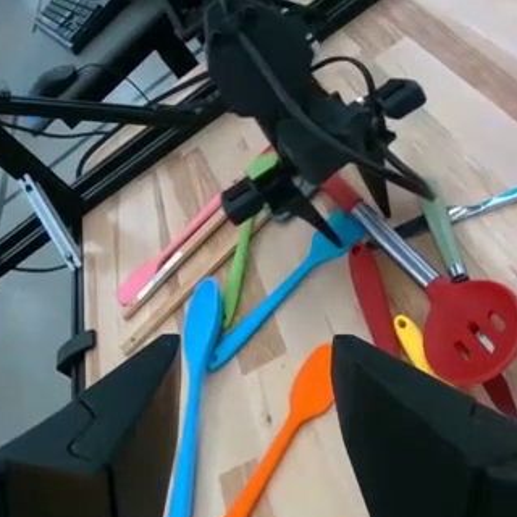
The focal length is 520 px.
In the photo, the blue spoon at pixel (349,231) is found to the right of the gripper.
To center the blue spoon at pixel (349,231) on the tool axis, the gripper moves 0.116 metres right and 0.082 metres down.
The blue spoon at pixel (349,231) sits 0.473 metres from the camera.
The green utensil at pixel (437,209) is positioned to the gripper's right.
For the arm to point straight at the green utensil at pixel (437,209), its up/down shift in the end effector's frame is 0.052 metres down.
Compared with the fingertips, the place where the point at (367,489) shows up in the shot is lower.
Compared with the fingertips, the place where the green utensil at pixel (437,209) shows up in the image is higher.
